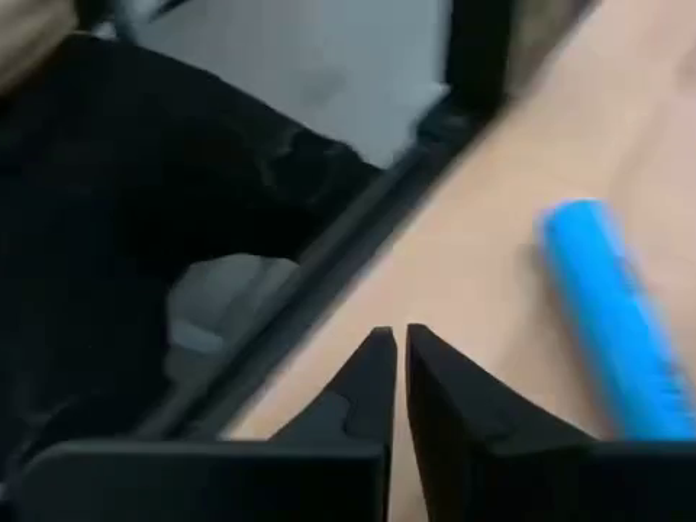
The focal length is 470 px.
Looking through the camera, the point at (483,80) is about 6.4 inches away.
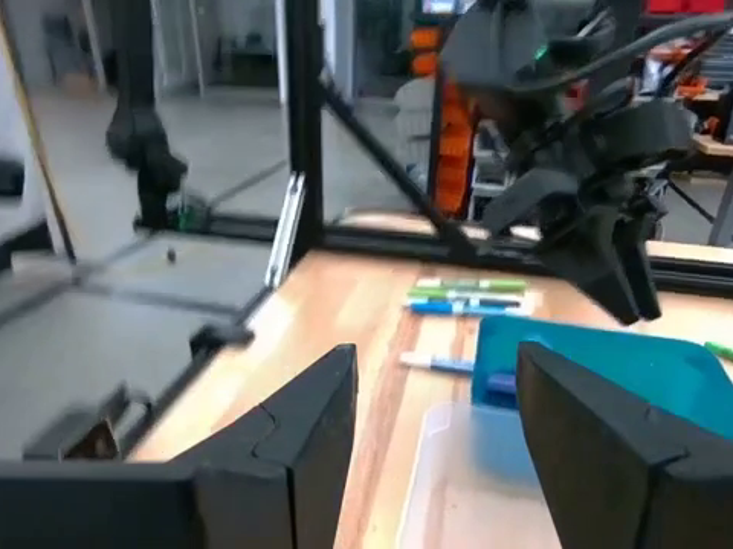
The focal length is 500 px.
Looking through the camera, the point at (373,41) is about 183.0 inches away.
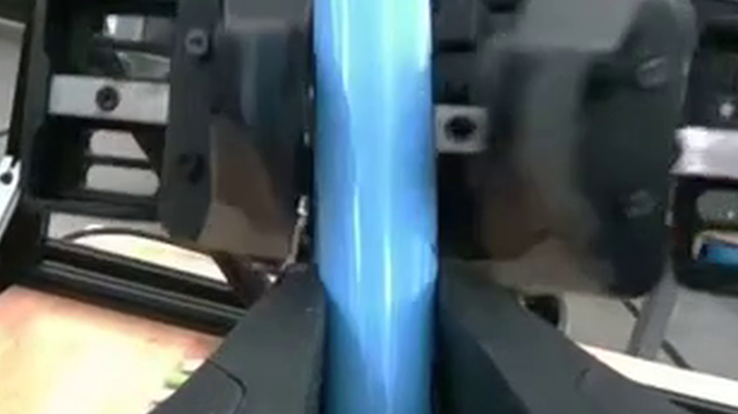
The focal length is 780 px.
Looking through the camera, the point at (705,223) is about 6.6 inches away.
